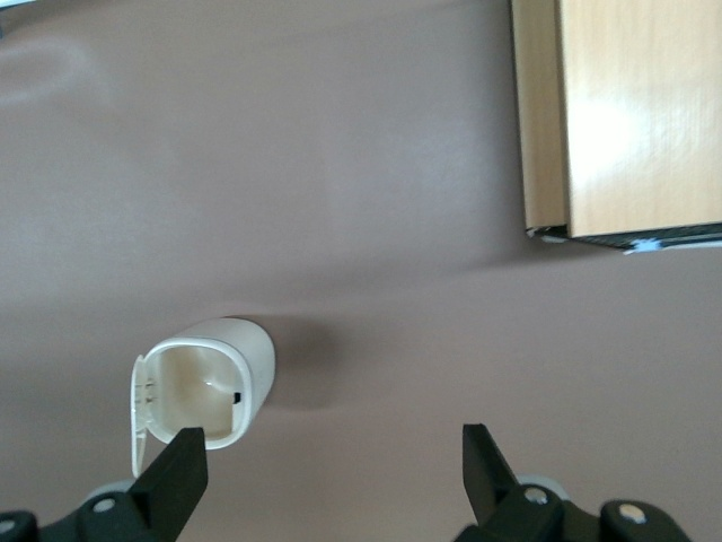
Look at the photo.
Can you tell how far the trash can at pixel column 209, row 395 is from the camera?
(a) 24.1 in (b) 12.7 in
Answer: (a) 24.1 in
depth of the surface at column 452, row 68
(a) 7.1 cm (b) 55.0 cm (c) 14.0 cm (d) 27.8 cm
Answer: (b) 55.0 cm
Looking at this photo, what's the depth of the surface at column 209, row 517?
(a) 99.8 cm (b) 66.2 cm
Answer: (b) 66.2 cm
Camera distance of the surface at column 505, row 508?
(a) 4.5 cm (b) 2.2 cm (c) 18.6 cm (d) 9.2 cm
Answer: (d) 9.2 cm
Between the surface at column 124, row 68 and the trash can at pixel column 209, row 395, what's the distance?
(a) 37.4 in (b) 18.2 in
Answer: (b) 18.2 in
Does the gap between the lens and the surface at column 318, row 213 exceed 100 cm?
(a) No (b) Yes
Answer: (a) No
